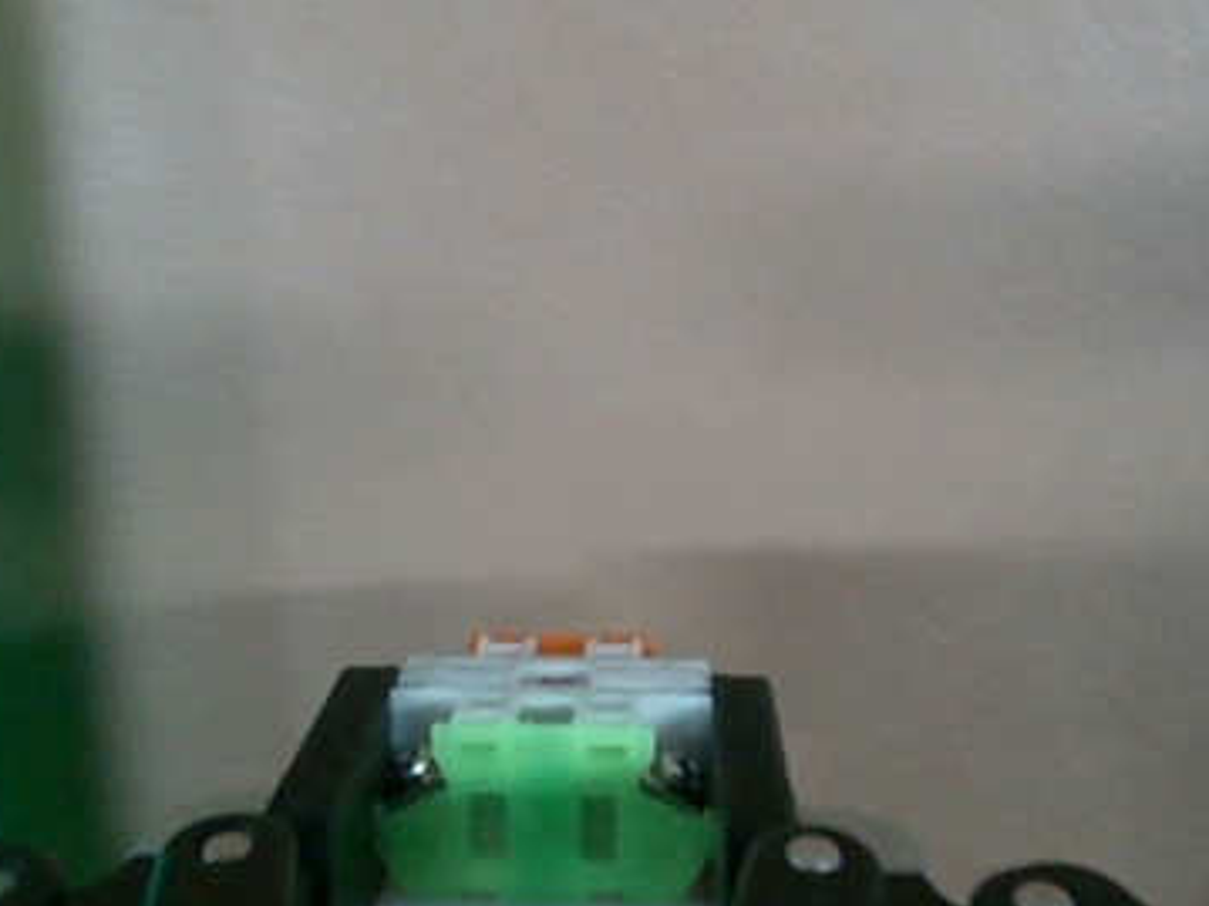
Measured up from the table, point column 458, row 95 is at 0.0 centimetres.
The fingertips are 5.5 centimetres off the table.
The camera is 21.4 centimetres above the table.
